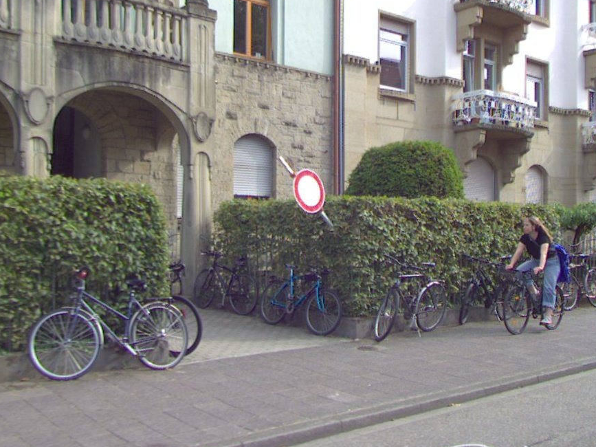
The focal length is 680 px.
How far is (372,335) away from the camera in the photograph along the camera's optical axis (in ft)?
31.0

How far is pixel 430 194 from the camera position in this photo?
10802 mm

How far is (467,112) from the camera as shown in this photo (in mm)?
20244

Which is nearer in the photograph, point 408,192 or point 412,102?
point 408,192

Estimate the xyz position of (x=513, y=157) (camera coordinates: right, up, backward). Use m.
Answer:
(6.73, 1.98, -21.78)

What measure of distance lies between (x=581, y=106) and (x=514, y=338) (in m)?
18.0

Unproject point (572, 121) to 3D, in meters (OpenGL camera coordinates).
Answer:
(9.91, 3.54, -25.28)

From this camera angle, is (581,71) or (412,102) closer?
(412,102)

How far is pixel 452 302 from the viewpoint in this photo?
36.0ft

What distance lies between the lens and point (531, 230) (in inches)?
417

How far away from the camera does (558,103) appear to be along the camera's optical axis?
24.7m

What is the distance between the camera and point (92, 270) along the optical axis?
6.91m

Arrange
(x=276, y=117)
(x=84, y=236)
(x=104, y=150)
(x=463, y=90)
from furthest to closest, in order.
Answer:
(x=463, y=90)
(x=276, y=117)
(x=104, y=150)
(x=84, y=236)

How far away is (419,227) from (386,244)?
848 mm

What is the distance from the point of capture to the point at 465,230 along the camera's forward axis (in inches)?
440

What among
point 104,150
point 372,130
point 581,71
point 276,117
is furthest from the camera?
point 581,71

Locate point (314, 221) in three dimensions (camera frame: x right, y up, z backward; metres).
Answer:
(0.24, 0.02, -10.19)

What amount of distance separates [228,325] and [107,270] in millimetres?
3158

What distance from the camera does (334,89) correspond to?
17.5 metres

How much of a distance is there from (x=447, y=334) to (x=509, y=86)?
14546mm

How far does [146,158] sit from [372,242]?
18.7ft

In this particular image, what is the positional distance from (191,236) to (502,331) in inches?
220

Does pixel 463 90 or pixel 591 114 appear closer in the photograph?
pixel 463 90
